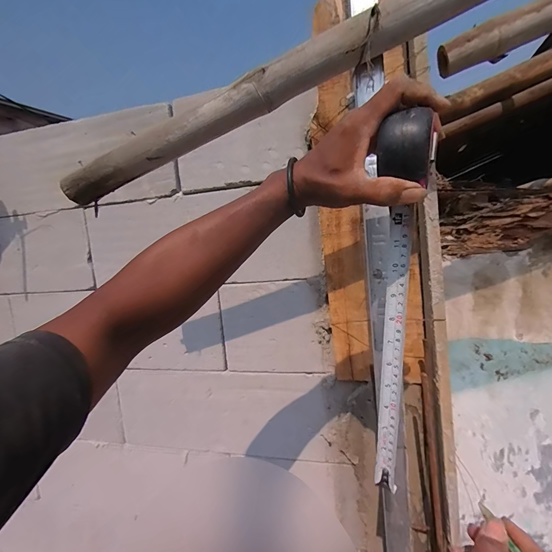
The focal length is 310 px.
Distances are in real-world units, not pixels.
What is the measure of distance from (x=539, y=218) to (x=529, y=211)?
0.031 meters

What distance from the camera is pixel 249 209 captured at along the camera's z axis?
0.300 meters

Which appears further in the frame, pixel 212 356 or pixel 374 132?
pixel 212 356

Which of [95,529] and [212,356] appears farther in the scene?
[95,529]

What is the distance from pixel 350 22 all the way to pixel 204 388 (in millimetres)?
718

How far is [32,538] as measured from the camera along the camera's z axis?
2.987 ft

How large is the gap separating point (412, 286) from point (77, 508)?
1.173m

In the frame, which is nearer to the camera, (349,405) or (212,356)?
(349,405)

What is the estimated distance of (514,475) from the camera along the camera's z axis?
2.239 ft

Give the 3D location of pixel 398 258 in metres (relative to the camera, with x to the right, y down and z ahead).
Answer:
(0.125, -0.018, 0.322)

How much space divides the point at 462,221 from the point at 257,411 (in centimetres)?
62.1

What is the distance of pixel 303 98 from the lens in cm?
59.0

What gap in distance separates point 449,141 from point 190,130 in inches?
57.57

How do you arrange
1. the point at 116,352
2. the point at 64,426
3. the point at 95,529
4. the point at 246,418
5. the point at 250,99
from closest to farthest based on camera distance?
the point at 64,426
the point at 116,352
the point at 250,99
the point at 246,418
the point at 95,529

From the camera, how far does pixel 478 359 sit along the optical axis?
0.663m

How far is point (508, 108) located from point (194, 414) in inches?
48.99

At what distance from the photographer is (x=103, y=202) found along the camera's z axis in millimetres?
735

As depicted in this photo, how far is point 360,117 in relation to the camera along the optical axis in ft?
0.847

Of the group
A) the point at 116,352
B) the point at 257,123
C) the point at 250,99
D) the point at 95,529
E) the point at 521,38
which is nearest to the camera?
the point at 116,352

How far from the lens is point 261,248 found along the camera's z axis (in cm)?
65.7

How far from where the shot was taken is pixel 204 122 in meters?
0.388

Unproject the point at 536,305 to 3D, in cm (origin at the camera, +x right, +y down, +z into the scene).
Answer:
(52.1, 5.9, 62.8)

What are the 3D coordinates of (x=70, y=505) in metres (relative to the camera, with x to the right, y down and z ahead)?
(-0.633, 0.704, 0.966)
